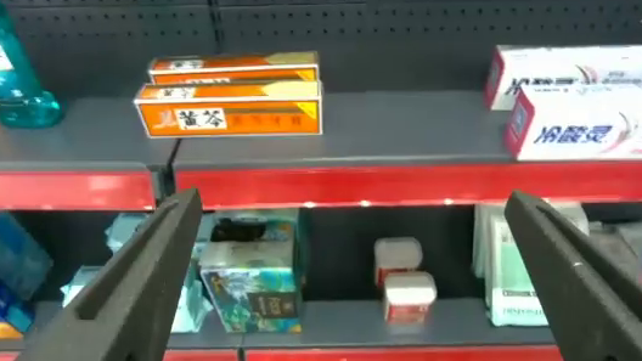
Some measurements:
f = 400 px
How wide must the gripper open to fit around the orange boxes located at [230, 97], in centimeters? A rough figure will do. Roughly 5cm.
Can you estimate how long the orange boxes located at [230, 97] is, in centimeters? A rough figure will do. Somewhere around 18cm.
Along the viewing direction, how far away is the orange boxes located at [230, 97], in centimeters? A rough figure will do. The depth is 40cm.
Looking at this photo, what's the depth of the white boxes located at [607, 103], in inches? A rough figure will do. I'd estimate 14in.
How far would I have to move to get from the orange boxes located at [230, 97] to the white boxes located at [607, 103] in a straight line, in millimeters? About 344mm.
